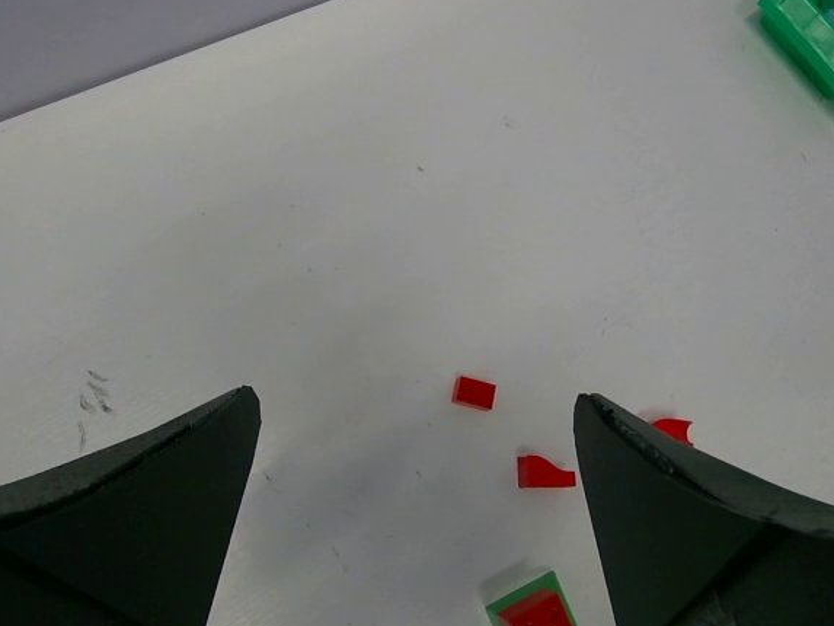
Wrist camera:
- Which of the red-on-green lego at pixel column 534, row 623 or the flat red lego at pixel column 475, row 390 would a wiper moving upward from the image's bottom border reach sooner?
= the red-on-green lego
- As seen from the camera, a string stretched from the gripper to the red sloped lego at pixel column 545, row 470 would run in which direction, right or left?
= right
